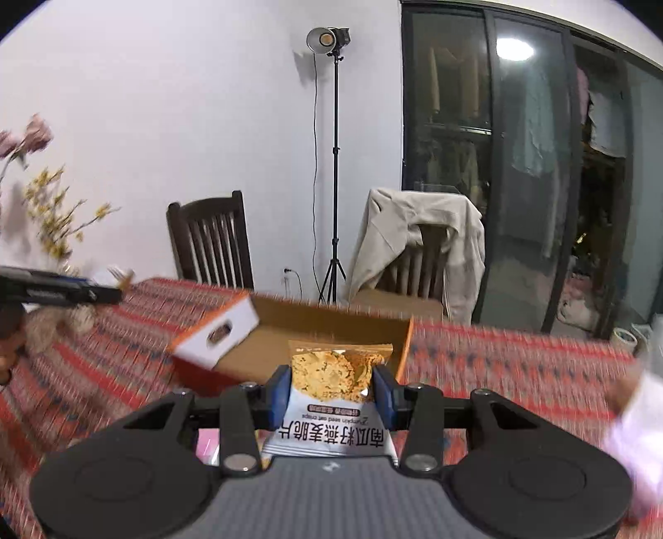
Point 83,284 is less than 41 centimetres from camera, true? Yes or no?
Yes
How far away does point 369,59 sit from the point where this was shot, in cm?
Close to 143.9 centimetres.
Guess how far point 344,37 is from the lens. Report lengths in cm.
It's about 130.6 centimetres away.
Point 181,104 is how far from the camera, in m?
About 0.823 metres.
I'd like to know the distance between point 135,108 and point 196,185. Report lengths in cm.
It comes to 39.0 centimetres.
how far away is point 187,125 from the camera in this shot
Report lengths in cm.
That's 87.9 centimetres.
